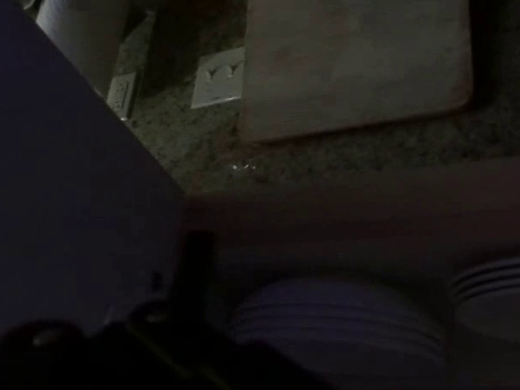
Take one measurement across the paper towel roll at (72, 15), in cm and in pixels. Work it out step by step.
Real span: about 14.7 cm
Opposite edges: (41, 6), (123, 30)
Apparent span = sqrt((123 - 41)^2 + (30 - 6)^2) = 85 px
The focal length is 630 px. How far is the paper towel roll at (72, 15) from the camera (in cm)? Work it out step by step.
Depth = focal length * real span / apparent span = 630 * 14.7 / 85 = 109.0 cm
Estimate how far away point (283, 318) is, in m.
0.600
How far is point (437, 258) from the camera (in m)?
0.557
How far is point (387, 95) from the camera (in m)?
0.879
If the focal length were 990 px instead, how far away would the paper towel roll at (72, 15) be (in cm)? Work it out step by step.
Depth = focal length * real span / apparent span = 990 * 14.7 / 85 = 171.2 cm
